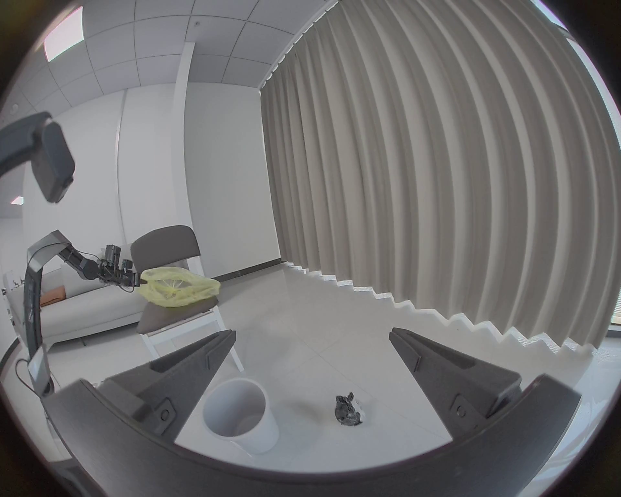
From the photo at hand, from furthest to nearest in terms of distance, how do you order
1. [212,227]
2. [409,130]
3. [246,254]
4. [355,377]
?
[246,254]
[212,227]
[409,130]
[355,377]

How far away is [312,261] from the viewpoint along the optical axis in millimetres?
1993

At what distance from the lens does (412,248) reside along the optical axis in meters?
0.990

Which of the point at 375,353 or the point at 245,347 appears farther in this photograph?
the point at 245,347

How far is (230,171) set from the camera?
203.1 centimetres

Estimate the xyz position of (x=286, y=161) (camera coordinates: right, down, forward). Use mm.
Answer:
(-286, -1042, 1869)

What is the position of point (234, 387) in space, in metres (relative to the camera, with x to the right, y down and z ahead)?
(-0.272, 0.494, 0.456)

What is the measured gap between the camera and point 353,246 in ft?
4.618

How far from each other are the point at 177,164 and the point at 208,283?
1.232 m

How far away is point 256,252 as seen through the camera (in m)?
2.415

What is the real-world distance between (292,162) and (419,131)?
142.1cm

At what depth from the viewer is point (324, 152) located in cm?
136.4

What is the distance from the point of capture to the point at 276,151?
6.668ft

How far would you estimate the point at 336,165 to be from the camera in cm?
136.1

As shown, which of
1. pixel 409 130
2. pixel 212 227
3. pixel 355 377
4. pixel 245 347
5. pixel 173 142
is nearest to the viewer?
pixel 355 377

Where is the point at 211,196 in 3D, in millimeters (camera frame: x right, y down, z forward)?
(-1283, -673, 1931)

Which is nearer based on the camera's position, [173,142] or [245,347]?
[245,347]

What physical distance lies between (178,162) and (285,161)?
3.973ft

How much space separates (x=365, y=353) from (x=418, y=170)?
1054 mm

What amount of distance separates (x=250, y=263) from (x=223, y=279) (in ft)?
1.470

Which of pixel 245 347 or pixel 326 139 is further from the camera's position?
pixel 326 139

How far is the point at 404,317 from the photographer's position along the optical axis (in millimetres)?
989

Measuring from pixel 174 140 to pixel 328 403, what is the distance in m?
2.129
